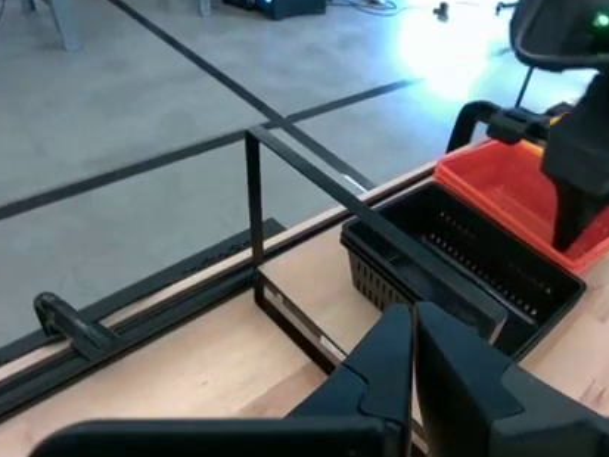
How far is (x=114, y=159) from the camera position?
2068 mm

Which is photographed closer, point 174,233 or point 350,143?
point 174,233

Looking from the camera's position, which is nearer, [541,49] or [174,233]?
[541,49]

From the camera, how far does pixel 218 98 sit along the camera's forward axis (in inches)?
100.28

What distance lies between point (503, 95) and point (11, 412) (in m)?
3.105

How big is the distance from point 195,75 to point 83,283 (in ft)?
5.013

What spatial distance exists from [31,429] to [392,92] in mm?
2723

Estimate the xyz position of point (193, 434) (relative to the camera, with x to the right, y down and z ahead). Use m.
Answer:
(-0.008, 0.015, 0.037)

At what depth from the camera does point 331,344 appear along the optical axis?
1.207ft

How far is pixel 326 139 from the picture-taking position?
2.325 metres

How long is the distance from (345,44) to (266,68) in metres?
0.732

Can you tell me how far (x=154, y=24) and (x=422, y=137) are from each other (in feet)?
6.325

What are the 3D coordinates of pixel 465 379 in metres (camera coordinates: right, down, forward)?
(0.023, 0.022, 0.066)

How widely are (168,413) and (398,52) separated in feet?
10.901

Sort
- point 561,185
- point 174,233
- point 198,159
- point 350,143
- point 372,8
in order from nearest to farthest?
point 561,185, point 174,233, point 198,159, point 350,143, point 372,8

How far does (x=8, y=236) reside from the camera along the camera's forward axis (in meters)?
1.699

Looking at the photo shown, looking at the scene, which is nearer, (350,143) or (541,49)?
(541,49)

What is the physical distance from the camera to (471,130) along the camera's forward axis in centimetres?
72.3

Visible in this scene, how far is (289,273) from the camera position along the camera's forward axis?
1.357 ft

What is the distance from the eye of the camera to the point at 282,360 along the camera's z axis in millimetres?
401

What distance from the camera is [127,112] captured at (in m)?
2.364

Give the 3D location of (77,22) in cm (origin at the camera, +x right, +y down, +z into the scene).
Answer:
(-135.1, -123.6, 308.7)

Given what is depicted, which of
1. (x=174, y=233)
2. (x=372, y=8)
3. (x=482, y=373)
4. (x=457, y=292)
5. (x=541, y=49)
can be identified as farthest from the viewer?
(x=372, y=8)
